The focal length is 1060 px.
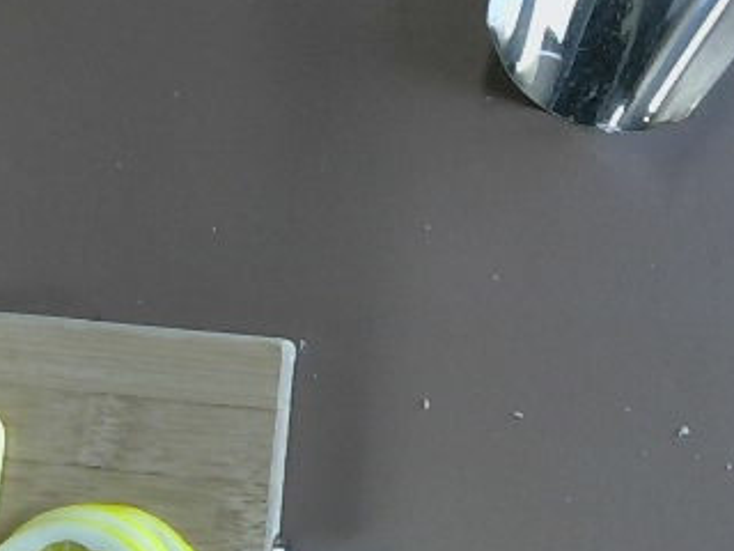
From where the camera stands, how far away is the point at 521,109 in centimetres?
33.1

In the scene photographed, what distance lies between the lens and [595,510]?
329mm

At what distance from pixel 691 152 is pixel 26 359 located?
0.699 feet

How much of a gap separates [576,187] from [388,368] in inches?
3.24

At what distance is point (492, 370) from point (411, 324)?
2.9 centimetres

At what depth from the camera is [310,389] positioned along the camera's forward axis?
338 mm

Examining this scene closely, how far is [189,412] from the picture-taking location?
32.5 centimetres

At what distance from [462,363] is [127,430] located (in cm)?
10.3

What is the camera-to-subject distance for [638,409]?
0.327m

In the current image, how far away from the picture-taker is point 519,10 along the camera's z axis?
1.029ft

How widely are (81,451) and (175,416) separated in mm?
30

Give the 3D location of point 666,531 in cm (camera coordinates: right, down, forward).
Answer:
(9.4, 8.0, 32.7)

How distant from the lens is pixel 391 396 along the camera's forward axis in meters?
0.335

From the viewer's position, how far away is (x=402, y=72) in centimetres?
33.5

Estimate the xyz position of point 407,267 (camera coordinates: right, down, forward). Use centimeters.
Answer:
(1.3, -0.3, 33.5)

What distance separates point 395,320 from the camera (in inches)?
13.19

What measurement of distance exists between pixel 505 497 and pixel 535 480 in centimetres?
1.1

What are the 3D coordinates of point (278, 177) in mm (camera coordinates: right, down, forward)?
(-28, -31, 339)
